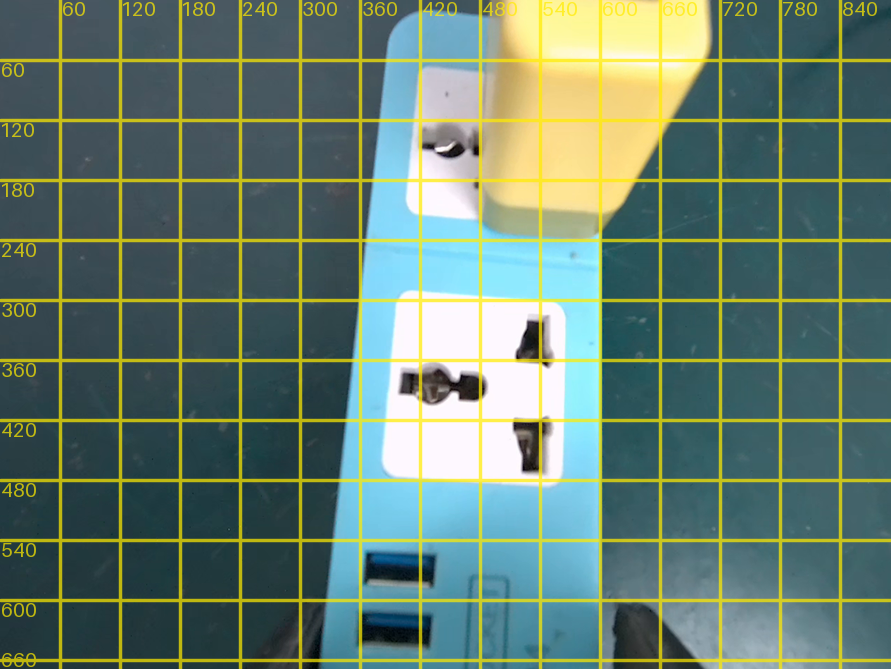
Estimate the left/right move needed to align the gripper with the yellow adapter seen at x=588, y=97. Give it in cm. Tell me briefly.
Looks like 1.5 centimeters right.
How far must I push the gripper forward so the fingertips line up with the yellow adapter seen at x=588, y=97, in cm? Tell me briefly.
0.9 centimeters ahead.
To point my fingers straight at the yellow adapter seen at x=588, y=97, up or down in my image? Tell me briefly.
Up, in the camera frame.
